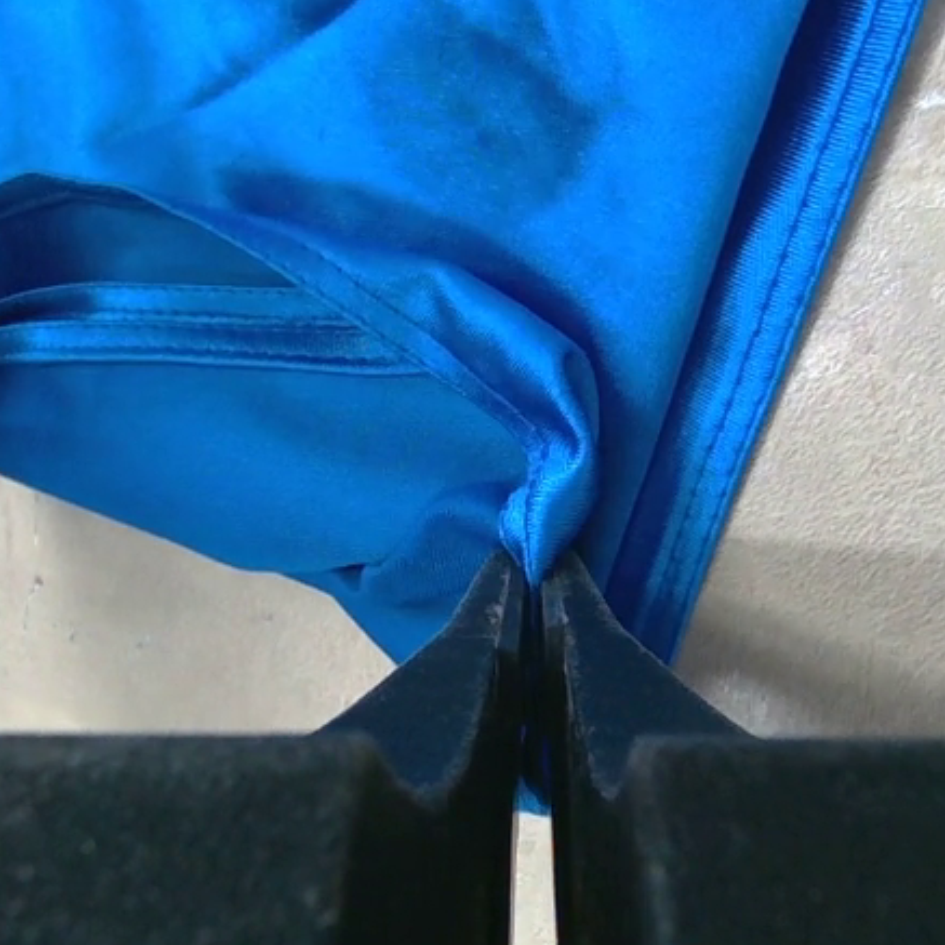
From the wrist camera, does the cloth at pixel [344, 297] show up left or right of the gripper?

I'd say left.

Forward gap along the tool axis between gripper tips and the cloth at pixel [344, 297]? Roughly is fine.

Looks like 4 cm.

